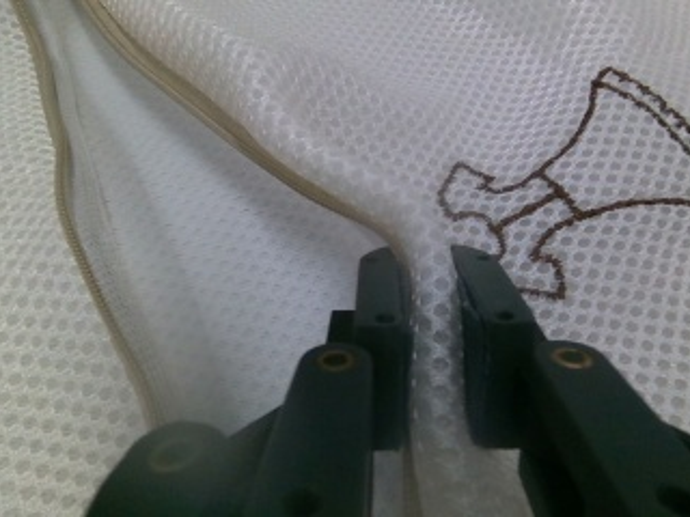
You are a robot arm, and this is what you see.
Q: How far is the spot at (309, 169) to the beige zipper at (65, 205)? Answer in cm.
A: Around 5.9 cm.
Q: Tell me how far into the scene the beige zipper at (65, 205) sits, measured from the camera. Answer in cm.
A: It's roughly 11.3 cm from the lens.
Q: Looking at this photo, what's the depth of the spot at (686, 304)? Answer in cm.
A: Approximately 10.2 cm.
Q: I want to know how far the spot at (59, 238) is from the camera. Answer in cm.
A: 10.7 cm.
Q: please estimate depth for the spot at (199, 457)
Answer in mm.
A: About 55 mm.
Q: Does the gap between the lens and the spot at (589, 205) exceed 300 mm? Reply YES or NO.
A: NO.
